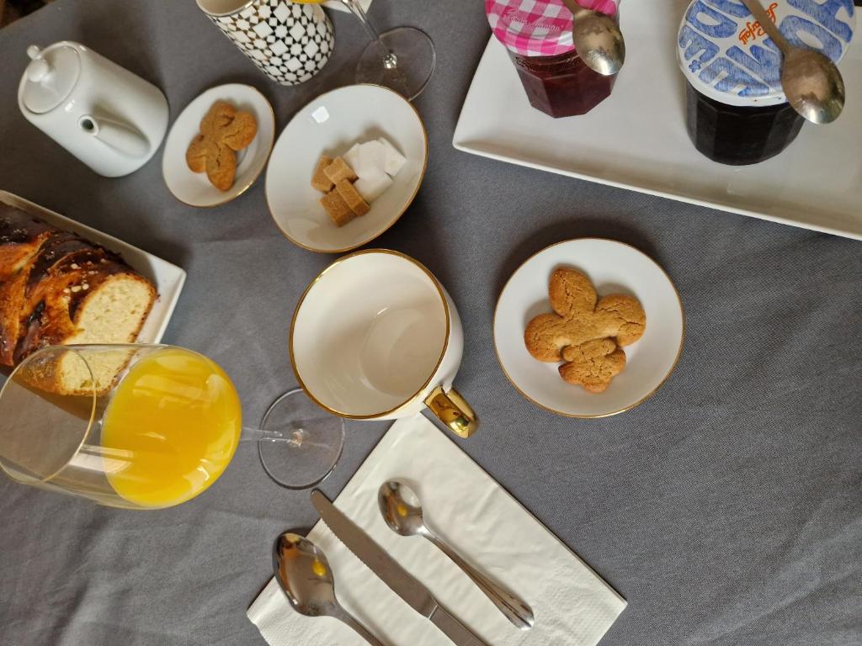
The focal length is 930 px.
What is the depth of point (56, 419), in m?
0.522
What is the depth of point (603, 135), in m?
0.581
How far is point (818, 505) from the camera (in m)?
0.503
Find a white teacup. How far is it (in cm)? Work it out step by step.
Position in the image: (380, 342)
Edge pixels: (311, 282), (476, 426)
Size in pixels = sqrt((476 - 311)**2 + (426 - 282)**2) = 219 px
Real size ~ 13.6 cm
Depth = focal length * real size / size in pixels = 930 * 13.6 / 219 = 57.8 cm
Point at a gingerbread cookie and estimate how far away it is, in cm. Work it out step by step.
Position in the image: (584, 330)
Edge pixels: (548, 287), (621, 369)
Size in pixels = sqrt((621 - 548)**2 + (369 - 287)**2) = 110 px
Real size ~ 6.4 cm
Depth = focal length * real size / size in pixels = 930 * 6.4 / 110 = 54.1 cm
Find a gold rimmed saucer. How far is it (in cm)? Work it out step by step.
Position in the image: (606, 281)
Edge pixels: (494, 343), (682, 312)
Size in pixels = sqrt((682 - 494)**2 + (343 - 312)**2) = 191 px
Real size ~ 11.1 cm
Depth = focal length * real size / size in pixels = 930 * 11.1 / 191 = 54.0 cm
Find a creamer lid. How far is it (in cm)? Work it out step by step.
Position in the image: (48, 76)
Edge pixels: (29, 109), (68, 45)
Size in pixels = sqrt((68 - 29)**2 + (109 - 45)**2) = 75 px
Real size ~ 5.3 cm
Depth = focal length * real size / size in pixels = 930 * 5.3 / 75 = 65.7 cm
